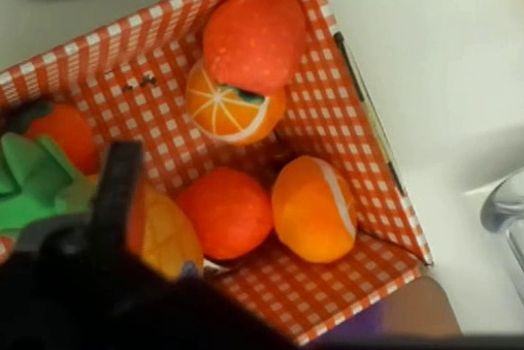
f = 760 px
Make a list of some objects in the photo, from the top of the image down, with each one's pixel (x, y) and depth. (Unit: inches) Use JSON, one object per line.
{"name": "orange fruit", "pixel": [230, 115], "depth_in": 15.9}
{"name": "orange fruit", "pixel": [313, 205], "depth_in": 15.2}
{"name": "orange fruit", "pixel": [229, 212], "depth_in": 15.9}

